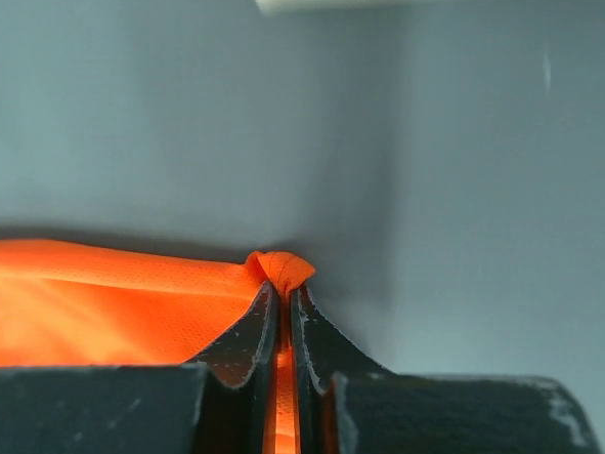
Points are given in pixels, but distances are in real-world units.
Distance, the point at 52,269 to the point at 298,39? Measured point to point, the point at 52,269 and the point at 298,39 are 13.1 cm apart.
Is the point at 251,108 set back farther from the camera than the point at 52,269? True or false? False
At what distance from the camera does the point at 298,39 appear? The z-distance from the camera to the point at 298,39 is 11.3 cm.
